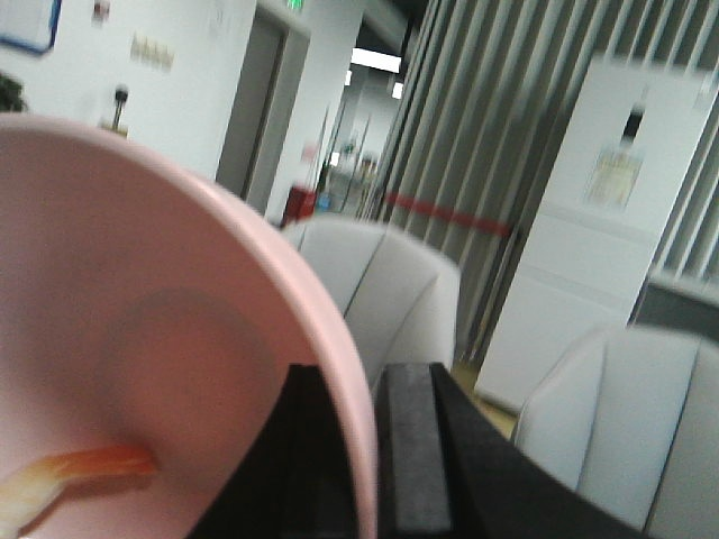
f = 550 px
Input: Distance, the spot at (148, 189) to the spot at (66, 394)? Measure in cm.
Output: It's about 7.5cm.
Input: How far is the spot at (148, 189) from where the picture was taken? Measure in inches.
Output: The depth is 4.8in.
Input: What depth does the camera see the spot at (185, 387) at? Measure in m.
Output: Looks like 0.157m.
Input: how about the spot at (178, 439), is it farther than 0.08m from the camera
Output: yes
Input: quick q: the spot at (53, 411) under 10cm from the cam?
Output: no
